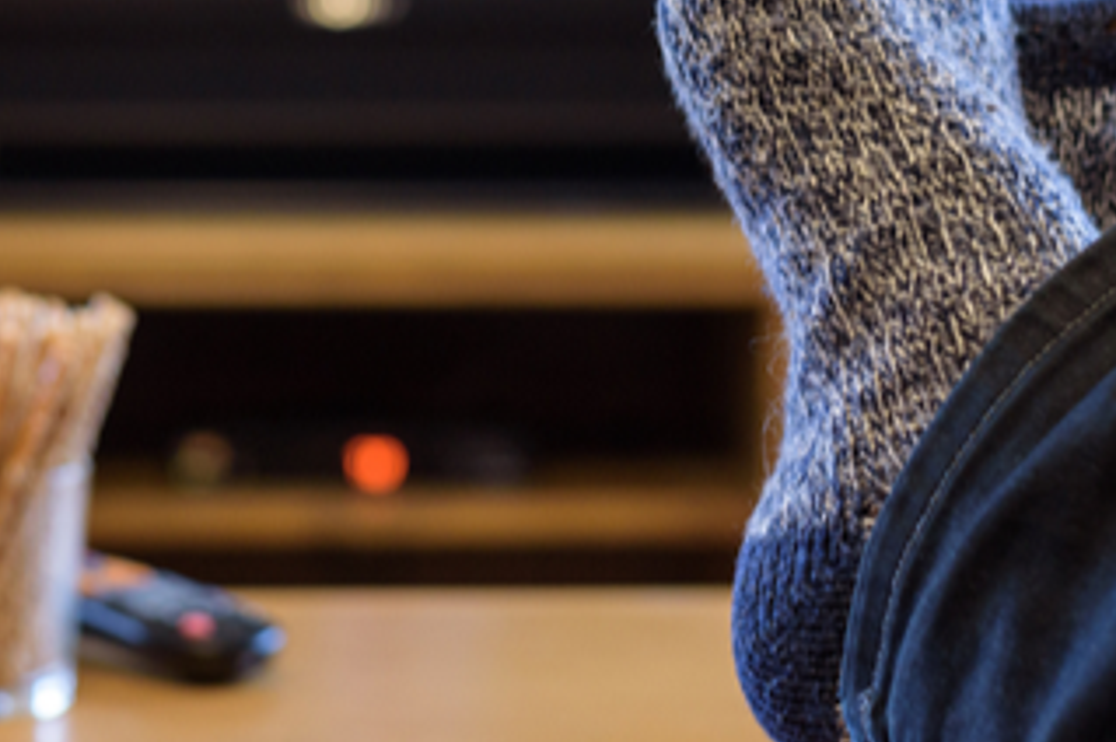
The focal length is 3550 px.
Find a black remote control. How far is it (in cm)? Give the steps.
Pixel: (169, 621)
Endpoints: (75, 589), (274, 656)
Size in pixels = √((274 - 75)² + (656 - 589)²) = 210 px
Physical size ≈ 5.9 cm
Distance from the camera = focal length × physical size / size in pixels = 3550 × 5.9 / 210 = 99.7 cm
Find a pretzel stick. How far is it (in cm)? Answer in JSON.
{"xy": [12, 498], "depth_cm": 97.7}
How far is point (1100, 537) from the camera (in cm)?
79.0
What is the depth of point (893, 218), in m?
0.988
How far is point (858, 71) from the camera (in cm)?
105.2
